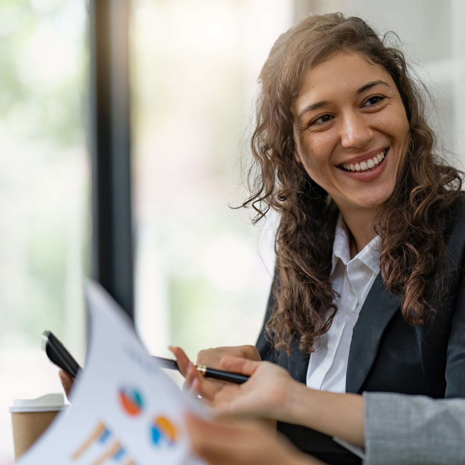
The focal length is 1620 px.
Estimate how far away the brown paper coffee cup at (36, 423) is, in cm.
171.4
